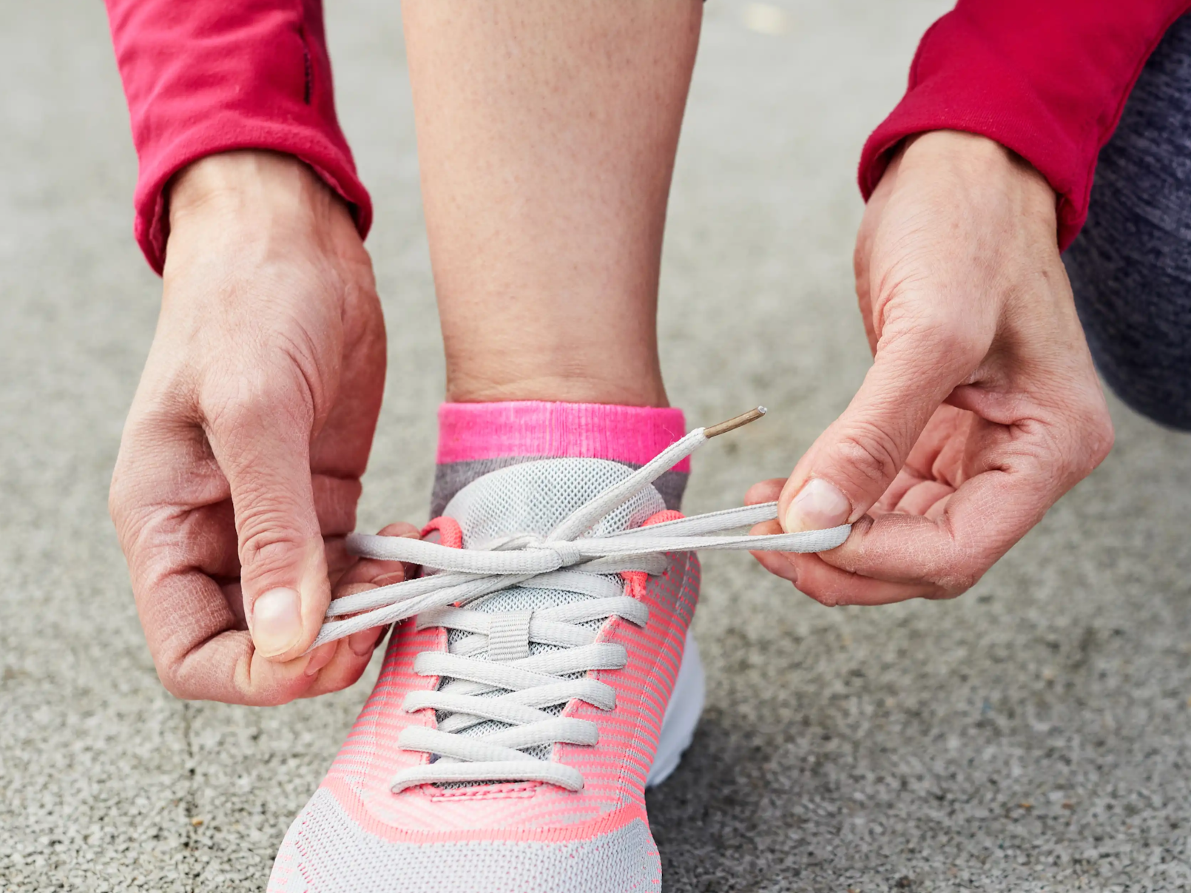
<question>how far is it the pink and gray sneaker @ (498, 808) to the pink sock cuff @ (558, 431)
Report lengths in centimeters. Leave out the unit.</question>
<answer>10.3</answer>
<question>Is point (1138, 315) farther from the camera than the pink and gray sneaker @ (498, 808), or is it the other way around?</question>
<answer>point (1138, 315)</answer>
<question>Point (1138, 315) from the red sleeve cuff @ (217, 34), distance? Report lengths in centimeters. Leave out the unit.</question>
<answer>29.8</answer>
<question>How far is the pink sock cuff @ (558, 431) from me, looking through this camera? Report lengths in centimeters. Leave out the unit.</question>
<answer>62.6</answer>
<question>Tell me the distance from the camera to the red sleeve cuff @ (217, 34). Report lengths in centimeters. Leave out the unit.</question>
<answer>63.2</answer>
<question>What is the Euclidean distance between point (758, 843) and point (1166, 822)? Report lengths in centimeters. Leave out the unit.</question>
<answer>12.3</answer>
